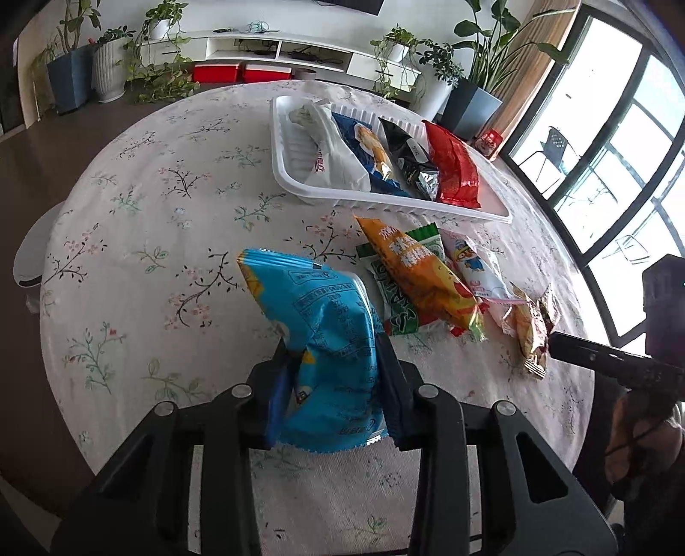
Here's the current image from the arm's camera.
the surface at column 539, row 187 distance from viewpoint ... 78.8 in
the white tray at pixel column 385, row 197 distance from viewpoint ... 8.2 in
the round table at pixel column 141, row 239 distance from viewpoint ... 6.3 in
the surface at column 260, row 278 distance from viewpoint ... 3.8 in
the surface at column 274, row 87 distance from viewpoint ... 14.9 in
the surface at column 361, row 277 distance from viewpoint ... 7.8 in
